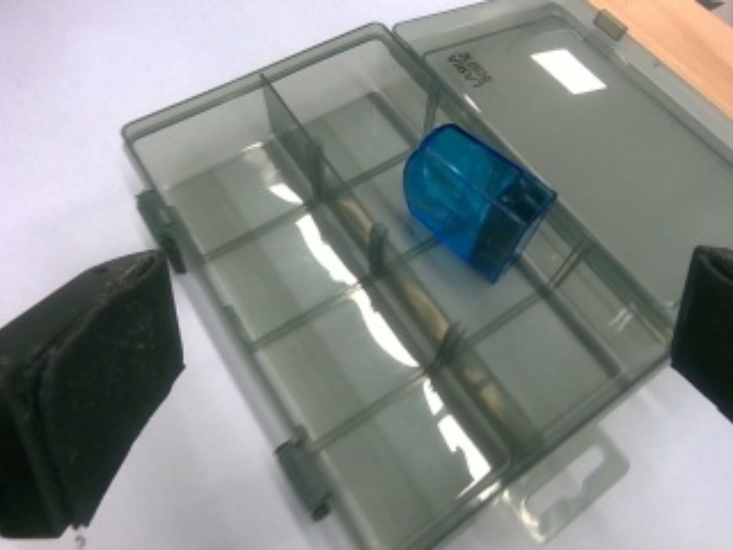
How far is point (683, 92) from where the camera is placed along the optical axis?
0.270 meters

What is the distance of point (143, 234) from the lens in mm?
234

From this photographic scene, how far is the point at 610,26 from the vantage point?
0.289 meters

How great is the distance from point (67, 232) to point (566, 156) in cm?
24.6

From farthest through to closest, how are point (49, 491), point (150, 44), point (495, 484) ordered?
point (150, 44)
point (495, 484)
point (49, 491)

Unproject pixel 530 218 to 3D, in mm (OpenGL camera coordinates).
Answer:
(61, 21, -182)

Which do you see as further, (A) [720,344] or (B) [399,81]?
(B) [399,81]

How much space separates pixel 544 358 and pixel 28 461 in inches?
7.42

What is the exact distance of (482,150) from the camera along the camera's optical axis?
193 millimetres

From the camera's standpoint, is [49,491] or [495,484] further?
[495,484]

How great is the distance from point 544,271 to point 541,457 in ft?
0.313

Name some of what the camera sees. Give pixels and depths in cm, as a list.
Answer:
- box (250, 193): 24.4 cm

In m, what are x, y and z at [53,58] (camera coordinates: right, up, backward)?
(-0.175, 0.122, -0.285)

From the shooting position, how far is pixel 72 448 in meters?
0.064

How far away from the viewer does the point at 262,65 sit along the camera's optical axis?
0.284 m

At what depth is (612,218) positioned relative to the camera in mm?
237

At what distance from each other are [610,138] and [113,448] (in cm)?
26.9

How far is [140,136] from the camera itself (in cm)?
21.1
